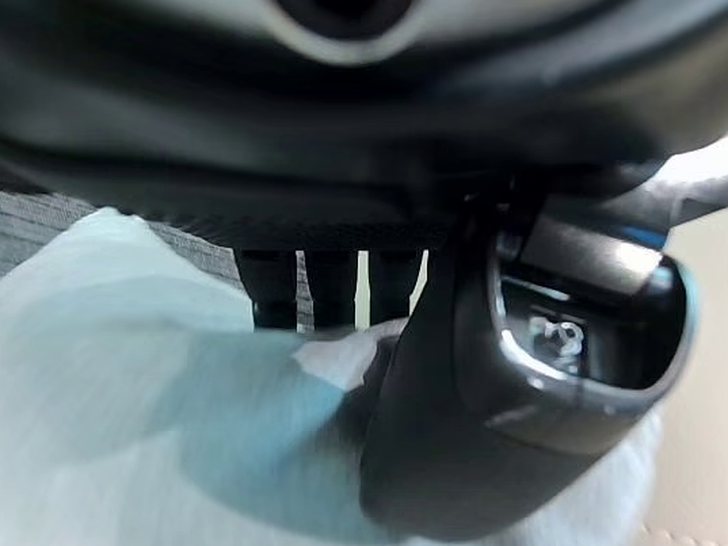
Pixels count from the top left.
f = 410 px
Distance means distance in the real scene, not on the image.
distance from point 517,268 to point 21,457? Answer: around 12.8 centimeters
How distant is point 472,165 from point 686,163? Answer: around 3.3 centimeters
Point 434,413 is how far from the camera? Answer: around 7.1 centimeters
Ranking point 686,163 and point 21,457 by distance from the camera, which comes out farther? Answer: point 21,457
